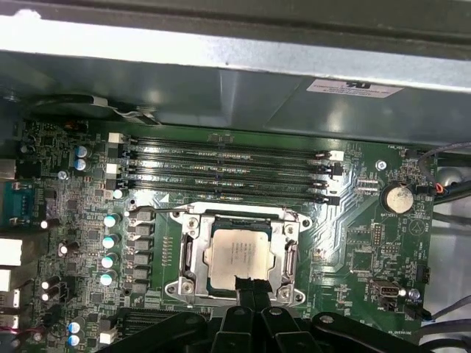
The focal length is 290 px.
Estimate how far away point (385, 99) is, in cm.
11.3
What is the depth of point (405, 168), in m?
0.22
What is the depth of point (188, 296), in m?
0.21
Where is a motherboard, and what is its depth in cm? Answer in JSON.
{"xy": [149, 215], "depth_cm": 20.6}
